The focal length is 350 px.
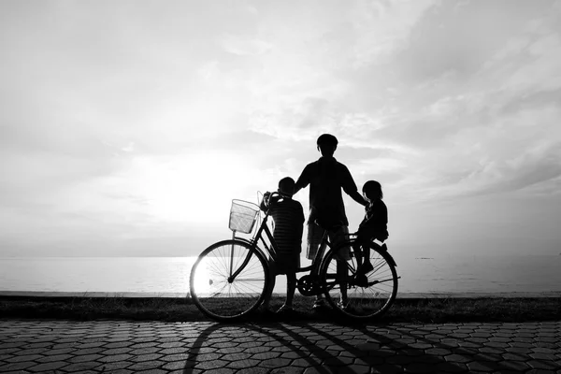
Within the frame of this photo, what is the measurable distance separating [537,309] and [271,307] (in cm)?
375

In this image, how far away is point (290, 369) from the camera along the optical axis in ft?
8.66

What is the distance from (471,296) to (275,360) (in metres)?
4.50

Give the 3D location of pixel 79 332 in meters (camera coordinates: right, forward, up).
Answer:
(-2.21, 3.92, -1.61)

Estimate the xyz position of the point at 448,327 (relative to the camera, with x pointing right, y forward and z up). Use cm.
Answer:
(195, 412, -163)

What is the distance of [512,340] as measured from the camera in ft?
11.6

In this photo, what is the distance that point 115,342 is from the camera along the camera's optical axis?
3.43 metres

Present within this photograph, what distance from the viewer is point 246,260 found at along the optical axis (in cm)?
454

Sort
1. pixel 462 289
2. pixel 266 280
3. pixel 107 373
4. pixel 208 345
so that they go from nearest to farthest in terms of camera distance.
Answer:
pixel 107 373
pixel 208 345
pixel 266 280
pixel 462 289

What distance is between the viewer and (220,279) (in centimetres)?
460

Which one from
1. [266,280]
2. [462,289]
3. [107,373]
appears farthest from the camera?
[462,289]

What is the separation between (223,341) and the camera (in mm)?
3463

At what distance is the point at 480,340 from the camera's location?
350 centimetres

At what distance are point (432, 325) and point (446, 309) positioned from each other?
0.94 metres

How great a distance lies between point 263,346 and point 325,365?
74 cm

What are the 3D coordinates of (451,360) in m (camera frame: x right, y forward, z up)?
(1.38, 2.87, -1.40)

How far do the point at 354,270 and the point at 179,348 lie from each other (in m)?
2.39

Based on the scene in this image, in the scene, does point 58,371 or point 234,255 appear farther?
point 234,255

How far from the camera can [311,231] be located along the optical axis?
16.8 ft

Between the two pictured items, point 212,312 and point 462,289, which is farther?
point 462,289

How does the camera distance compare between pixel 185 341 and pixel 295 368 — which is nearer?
pixel 295 368

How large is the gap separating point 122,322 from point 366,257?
3254 mm

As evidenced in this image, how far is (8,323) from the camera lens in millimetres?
4449
